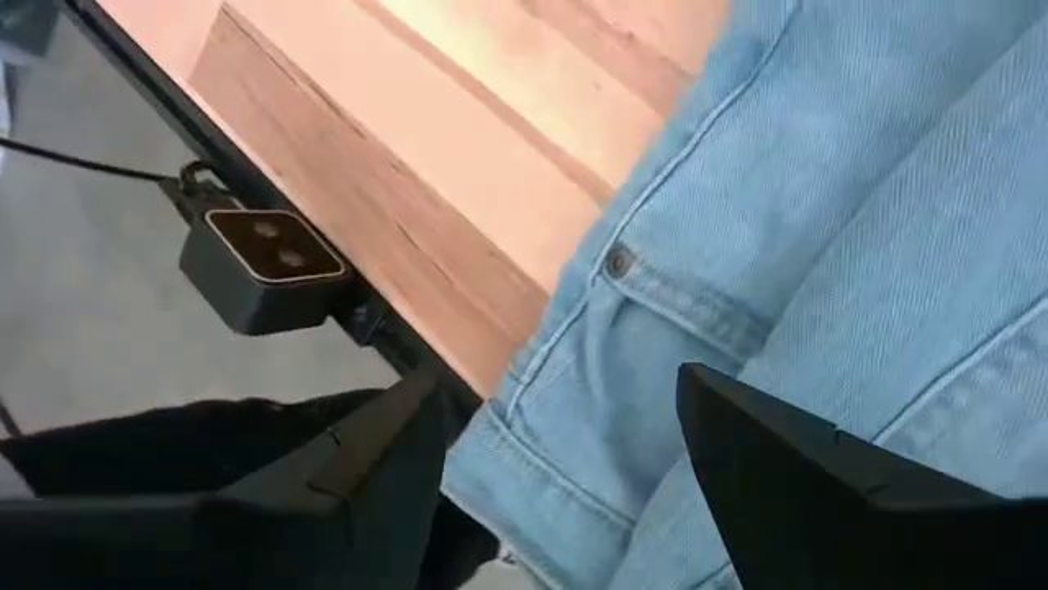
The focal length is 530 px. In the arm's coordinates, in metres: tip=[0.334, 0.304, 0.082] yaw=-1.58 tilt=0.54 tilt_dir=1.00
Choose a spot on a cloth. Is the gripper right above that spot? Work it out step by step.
Cloth: at (813, 254)
Where the gripper would land: (643, 342)
Gap right in the image ≈ 0.046 m
Gap up in the image ≈ 0.027 m
Image right, in the arm's axes = (cos(yaw), sin(yaw)) = (cos(-1.58), sin(-1.58)) = (-0.009, -1.000)
Image up, in the arm's axes = (-sin(yaw), cos(yaw)) = (1.000, -0.009)
Move = gap right × image right + gap up × image up = 0.046 × (-0.009, -1.000) + 0.027 × (1.000, -0.009) = (0.027, -0.046) m
Target = tip + move = (0.334, 0.304) + (0.027, -0.046) = (0.361, 0.258) m
Distance to move = √(0.027² + (-0.046)²) = 0.053 m
Lined up (within 0.02 m)? 0.053 ≥ 0.02, so no
